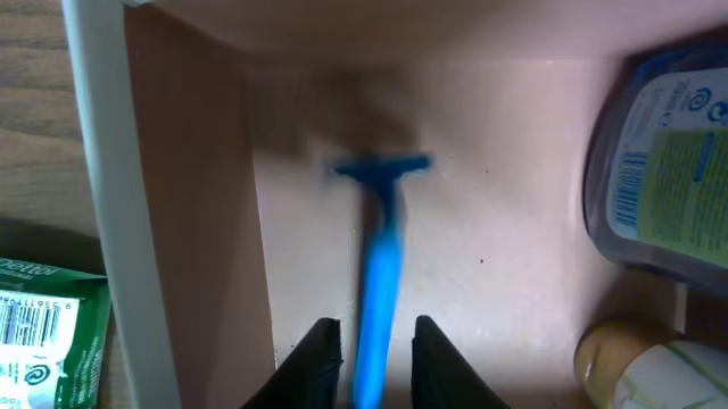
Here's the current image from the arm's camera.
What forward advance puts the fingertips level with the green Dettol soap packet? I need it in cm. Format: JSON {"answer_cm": 2.5}
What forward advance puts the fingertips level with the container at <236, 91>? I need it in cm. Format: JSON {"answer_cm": 5.9}
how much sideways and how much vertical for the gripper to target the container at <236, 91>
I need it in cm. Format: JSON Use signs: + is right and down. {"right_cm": -4.4, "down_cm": -5.2}
